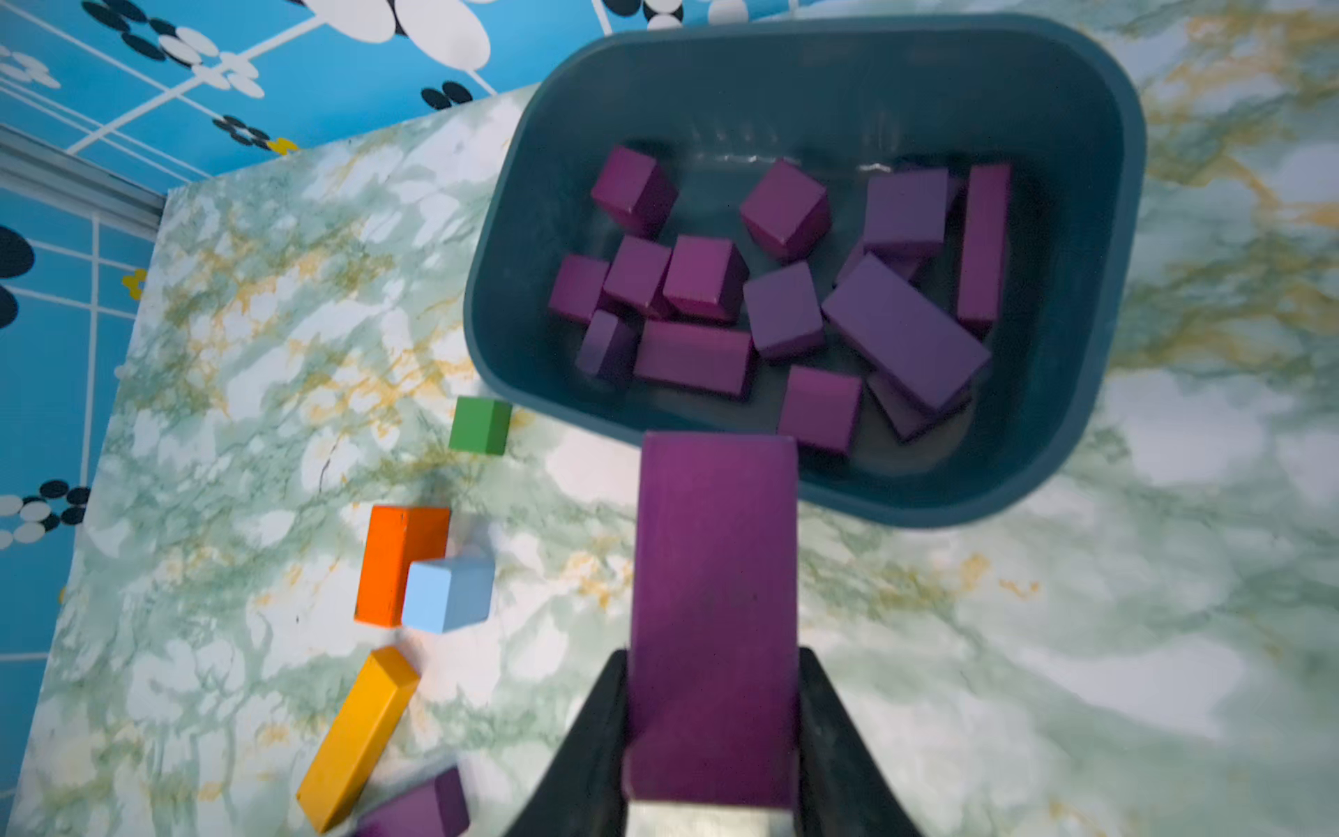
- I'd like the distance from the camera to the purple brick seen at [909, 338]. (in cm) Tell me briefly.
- 17.8 cm or so.
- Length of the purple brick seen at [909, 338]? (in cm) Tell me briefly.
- About 5.8 cm, I think.
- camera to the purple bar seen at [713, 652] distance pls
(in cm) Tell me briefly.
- Close to 8.0 cm.
